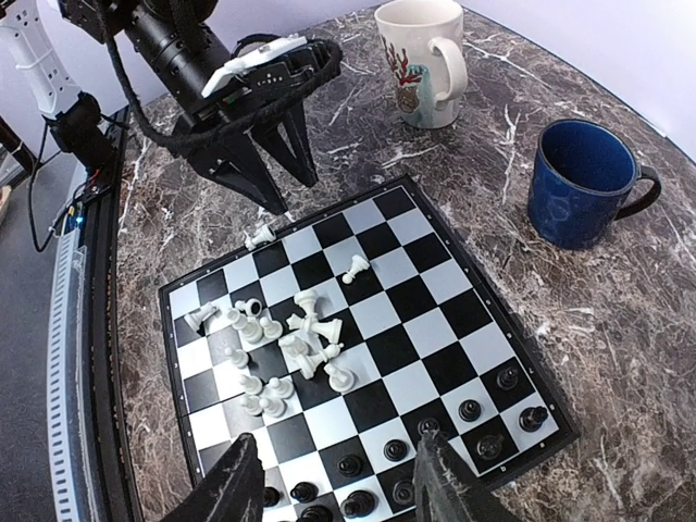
Check: pixel x=430, y=413 nearer than 10 centimeters to camera? (Y/N)
N.

How far is pixel x=578, y=327 from me, looking through this camera, in centimeters?
25.8

How far away does pixel x=121, y=286 sit from the point where this was shot, in centimeters?
39.3

Can you tell me whether pixel x=578, y=165 or pixel x=581, y=211 is closer to the camera?
pixel x=581, y=211

camera to pixel x=486, y=462 distance pls
Use centimeters.
21.1

What is the distance between pixel x=581, y=211 and pixel x=121, y=286, measured point to point, in centimeters?
47.4

How much distance separates the camera from pixel x=295, y=172, in centimeters?
30.4

what's the real distance pixel x=578, y=327 to pixel x=295, y=172
Use centimeters.
26.8

